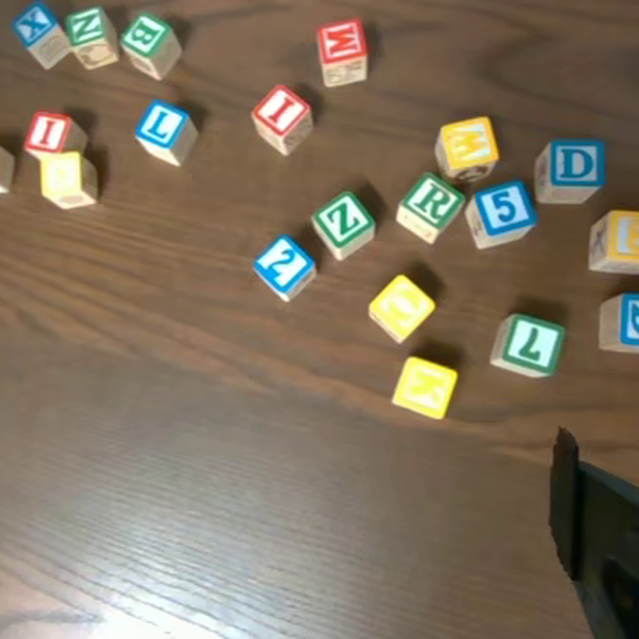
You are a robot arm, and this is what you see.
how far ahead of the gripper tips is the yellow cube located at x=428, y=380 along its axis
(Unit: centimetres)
Around 23.0 centimetres forward.
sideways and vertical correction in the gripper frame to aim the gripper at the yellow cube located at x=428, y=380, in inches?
The gripper should go 4.4 inches right and 4.3 inches down.
